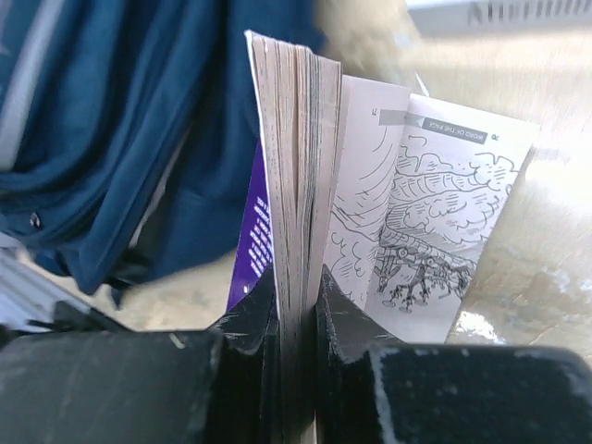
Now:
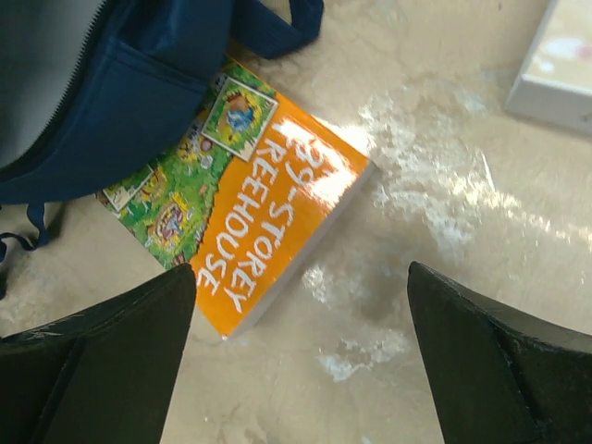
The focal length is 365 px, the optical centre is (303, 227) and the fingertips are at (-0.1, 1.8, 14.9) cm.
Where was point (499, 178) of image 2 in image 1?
[430, 85]
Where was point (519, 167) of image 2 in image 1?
[443, 73]
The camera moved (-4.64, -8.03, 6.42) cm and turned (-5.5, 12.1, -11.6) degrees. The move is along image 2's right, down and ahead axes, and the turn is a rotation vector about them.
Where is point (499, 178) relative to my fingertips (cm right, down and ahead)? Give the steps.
In image 1: (430, 85)
Lens distortion: small
With the camera's turn undone = (430, 85) rotated by (5.5, -12.1, 11.6) degrees = (380, 73)
Disparity in x = 380 - 499 = -119 px
Pixels from centre = 380 - 303 = 77 px
Depth = (focal length * move right - pixels from centre * move ahead) / disparity = (365 * (-4.64) - 77 * 6.42) / (-119) = (-1693.6 - 494.34) / (-119) = -2187.94 / (-119) = 18.4 cm
Right of the camera = (x - centre x) * depth / focal length = (499 - 303) * 18.4 / 365 = 9.9 cm
Down from the camera = (y - centre y) * depth / focal length = (178 - 227) * 18.4 / 365 = -2.5 cm
From the fingertips = (right, down, depth) - fingertips = (9.9, -2.5, 18.4) - (-0.1, 1.8, 14.9) = (10.0, -4.3, 3.5) cm
Would closing now pinch that exact spot? no
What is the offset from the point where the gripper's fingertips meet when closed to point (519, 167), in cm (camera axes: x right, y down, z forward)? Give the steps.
In image 1: (443, 73)
Lens distortion: small
With the camera's turn undone = (443, 73) rotated by (5.5, -12.1, 11.6) degrees = (395, 65)
Disparity in x = 395 - 519 = -124 px
Pixels from centre = 395 - 303 = 92 px
Depth = (focal length * move right - pixels from centre * move ahead) / disparity = (365 * (-4.64) - 92 * 6.42) / (-124) = (-1693.6 - 590.64) / (-124) = -2284.24 / (-124) = 18.4 cm
Right of the camera = (x - centre x) * depth / focal length = (519 - 303) * 18.4 / 365 = 10.9 cm
Down from the camera = (y - centre y) * depth / focal length = (167 - 227) * 18.4 / 365 = -3.0 cm
From the fingertips = (right, down, depth) - fingertips = (10.9, -3.0, 18.4) - (-0.1, 1.8, 14.9) = (11.0, -4.8, 3.5) cm
Would closing now pinch that exact spot? no
